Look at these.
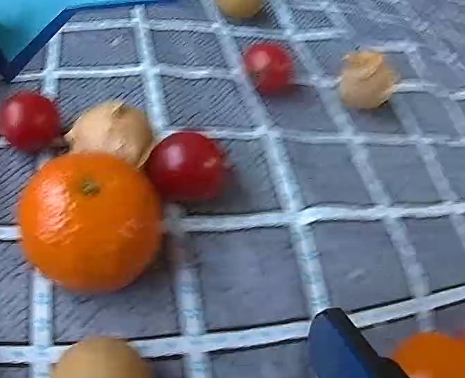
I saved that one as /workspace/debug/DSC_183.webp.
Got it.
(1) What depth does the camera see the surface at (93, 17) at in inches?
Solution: 7.7
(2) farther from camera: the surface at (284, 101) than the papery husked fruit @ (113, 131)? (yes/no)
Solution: Yes
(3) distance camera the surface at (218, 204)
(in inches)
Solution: 5.6
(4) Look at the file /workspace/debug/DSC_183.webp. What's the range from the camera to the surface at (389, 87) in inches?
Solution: 7.3
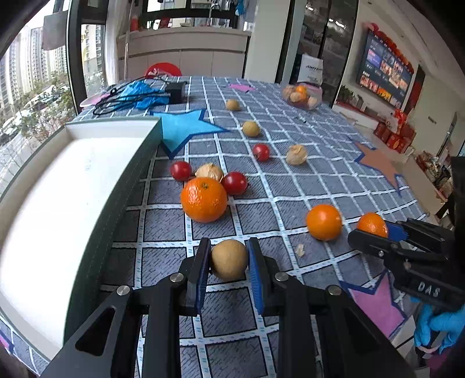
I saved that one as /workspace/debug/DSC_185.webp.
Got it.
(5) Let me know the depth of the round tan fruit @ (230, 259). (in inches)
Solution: 4.0
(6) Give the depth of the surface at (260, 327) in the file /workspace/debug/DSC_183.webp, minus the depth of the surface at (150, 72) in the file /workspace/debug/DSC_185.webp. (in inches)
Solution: -33.2
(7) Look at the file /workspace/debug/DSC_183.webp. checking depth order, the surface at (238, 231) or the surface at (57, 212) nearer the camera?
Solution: surface at (57, 212)
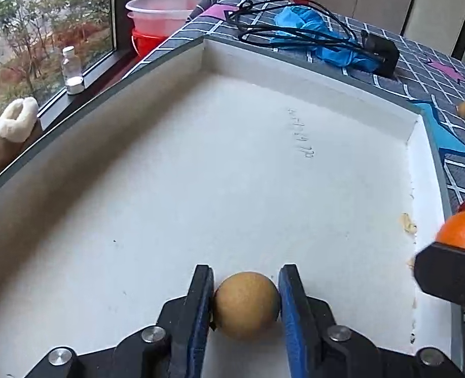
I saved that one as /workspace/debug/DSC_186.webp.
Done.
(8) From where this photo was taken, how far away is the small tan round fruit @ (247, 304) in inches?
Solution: 3.9
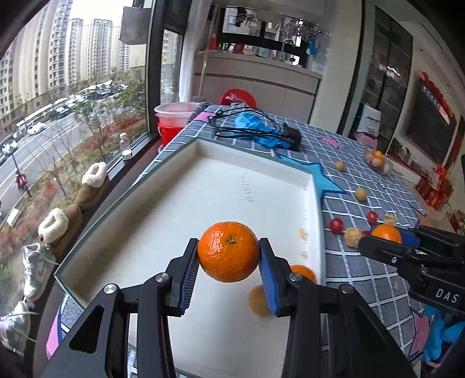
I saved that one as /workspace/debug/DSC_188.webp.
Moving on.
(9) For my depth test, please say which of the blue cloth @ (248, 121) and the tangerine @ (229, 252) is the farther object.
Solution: blue cloth
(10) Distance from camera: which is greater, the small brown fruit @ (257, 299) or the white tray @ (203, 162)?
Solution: white tray
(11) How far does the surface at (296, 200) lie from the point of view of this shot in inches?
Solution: 9.9
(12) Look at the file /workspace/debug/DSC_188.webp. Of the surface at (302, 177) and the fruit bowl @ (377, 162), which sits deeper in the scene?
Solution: fruit bowl @ (377, 162)
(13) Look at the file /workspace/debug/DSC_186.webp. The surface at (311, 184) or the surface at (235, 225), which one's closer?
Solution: surface at (235, 225)
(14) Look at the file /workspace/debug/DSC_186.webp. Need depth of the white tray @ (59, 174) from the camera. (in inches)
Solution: 5.7
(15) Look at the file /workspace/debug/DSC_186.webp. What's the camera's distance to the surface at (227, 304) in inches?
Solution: 4.0
